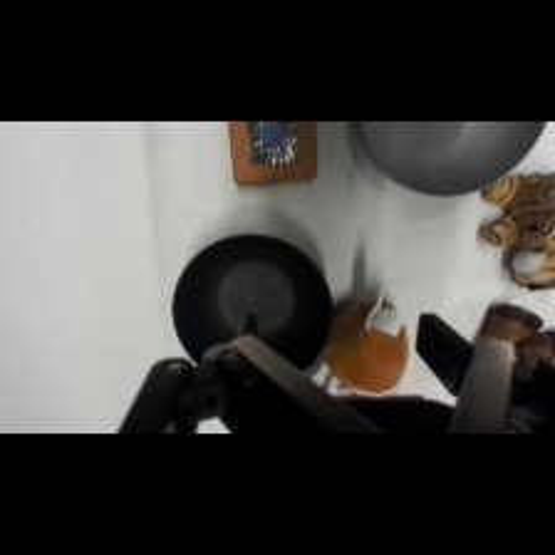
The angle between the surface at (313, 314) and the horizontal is 60°.
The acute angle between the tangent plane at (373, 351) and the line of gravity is 86°.
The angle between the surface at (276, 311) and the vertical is 89°.
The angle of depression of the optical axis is 77°.
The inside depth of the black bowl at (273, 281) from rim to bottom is 2.3 inches.
